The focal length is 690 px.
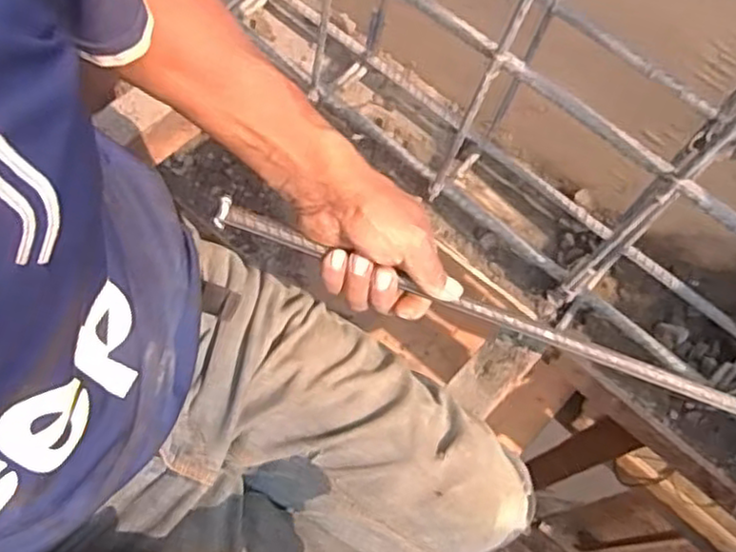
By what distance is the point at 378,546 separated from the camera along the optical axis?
56.1 cm

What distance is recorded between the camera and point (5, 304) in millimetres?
251

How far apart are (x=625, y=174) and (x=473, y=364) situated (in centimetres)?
24.0

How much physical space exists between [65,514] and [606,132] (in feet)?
1.50

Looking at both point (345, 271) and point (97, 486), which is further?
point (345, 271)

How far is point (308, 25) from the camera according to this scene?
0.83 meters

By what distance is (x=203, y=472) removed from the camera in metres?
0.49

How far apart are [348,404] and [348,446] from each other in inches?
1.33

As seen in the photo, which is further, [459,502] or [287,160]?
[459,502]

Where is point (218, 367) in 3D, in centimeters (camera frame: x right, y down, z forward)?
(-11.6, 7.2, 52.0)

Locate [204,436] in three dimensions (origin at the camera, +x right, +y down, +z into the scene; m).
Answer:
(-0.123, 0.121, 0.499)

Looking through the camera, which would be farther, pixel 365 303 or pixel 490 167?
pixel 490 167

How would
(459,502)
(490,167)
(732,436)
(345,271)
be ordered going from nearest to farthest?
(345,271), (459,502), (732,436), (490,167)

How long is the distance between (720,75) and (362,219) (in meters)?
0.35

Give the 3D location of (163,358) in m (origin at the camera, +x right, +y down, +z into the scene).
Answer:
(-0.131, 0.053, 0.429)

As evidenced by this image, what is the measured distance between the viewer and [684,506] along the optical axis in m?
1.58

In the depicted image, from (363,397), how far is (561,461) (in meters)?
0.83

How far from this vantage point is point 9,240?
24.4cm

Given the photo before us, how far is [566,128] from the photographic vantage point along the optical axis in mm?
741

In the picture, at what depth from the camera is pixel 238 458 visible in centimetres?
54.2

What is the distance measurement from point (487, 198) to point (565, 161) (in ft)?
0.29

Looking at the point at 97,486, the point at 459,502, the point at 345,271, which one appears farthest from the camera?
the point at 459,502

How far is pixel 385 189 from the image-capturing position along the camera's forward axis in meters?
0.47
